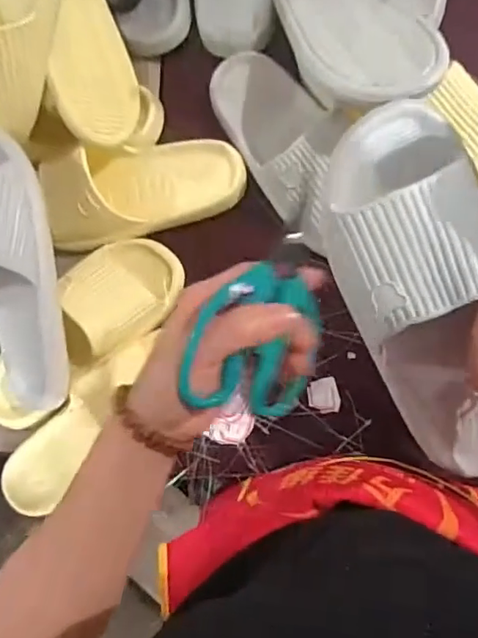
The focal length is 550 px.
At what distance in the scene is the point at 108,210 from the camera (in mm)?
572

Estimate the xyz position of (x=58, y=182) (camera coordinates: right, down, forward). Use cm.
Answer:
(-19.0, -14.4, 60.0)

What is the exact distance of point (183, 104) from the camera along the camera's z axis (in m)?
0.65

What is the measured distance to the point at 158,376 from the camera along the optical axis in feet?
0.98

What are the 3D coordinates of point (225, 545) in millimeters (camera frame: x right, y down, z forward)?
(-9, 166, 397)

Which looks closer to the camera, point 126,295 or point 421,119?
point 421,119

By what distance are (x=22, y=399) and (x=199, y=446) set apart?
0.604 feet

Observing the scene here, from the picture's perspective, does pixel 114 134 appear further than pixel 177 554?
Yes

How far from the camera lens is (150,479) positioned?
326mm

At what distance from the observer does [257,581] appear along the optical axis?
1.185ft

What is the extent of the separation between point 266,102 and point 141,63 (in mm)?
155

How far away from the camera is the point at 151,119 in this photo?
1.982ft

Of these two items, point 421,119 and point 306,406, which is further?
point 306,406

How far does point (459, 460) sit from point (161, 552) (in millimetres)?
246

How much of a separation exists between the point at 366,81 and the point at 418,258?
20.8cm

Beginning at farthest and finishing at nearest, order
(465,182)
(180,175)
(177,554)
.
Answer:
(180,175), (177,554), (465,182)

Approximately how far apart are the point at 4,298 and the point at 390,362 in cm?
37.3

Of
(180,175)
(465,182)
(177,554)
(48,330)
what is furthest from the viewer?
(180,175)

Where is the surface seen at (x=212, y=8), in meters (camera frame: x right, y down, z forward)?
(-0.028, -0.346, 0.625)

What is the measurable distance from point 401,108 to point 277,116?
222 mm

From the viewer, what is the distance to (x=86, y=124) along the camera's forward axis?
54.6cm

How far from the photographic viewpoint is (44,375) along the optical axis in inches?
20.98

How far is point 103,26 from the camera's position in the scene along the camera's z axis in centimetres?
56.3
